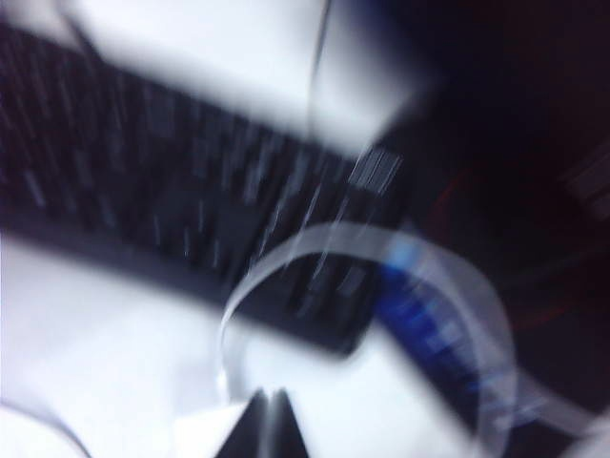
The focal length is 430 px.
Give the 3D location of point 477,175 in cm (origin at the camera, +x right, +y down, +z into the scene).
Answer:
(14.4, -4.5, 37.3)

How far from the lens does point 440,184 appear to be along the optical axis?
14.24 inches

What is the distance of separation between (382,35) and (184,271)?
0.31 m

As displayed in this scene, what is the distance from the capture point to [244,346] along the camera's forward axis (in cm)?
28.5

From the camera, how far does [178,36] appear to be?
0.40m

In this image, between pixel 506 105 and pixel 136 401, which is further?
pixel 506 105

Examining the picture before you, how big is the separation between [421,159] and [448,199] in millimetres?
43

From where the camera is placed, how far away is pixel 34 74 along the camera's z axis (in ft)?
1.00

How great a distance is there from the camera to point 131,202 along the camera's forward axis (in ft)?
0.92

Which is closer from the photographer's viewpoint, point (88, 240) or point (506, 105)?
point (88, 240)

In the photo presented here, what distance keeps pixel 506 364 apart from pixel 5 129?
377 mm

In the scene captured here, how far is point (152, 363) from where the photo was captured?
0.887ft

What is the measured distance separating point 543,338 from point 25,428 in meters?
0.34

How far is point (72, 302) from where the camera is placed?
0.908 ft

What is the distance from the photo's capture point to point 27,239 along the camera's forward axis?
27.5 centimetres

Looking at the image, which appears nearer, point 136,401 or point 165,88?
point 136,401

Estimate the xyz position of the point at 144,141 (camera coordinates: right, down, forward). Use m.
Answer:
(-0.114, -0.059, 0.298)

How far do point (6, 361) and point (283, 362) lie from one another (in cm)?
16.4

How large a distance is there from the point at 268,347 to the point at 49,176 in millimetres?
179

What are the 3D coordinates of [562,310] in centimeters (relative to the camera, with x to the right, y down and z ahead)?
(19.4, 6.4, 33.4)

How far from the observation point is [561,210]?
29.1 centimetres
